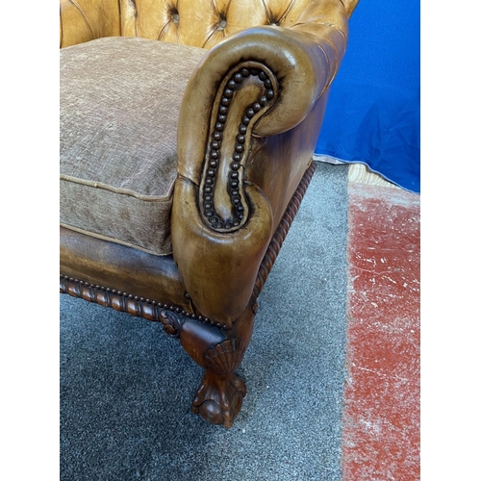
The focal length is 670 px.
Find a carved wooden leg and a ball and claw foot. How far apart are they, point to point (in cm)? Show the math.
Carved wooden leg: pixel (219, 367), depth ≈ 111.1 cm
Ball and claw foot: pixel (219, 398), depth ≈ 117.7 cm
Gap in the image plane ≈ 6.8 cm
Depth gap = 117.7 − 111.1 = 6.6 cm
Distance = √(gap in the image plane² + depth gap²) = √(6.8² + 6.6²) = 9.5 cm
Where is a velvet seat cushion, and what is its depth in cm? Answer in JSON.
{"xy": [121, 137], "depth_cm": 102.1}
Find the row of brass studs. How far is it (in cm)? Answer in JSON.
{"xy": [148, 301], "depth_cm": 112.0}
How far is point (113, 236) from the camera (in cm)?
105.7
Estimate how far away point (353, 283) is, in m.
1.569
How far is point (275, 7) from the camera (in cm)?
145.9
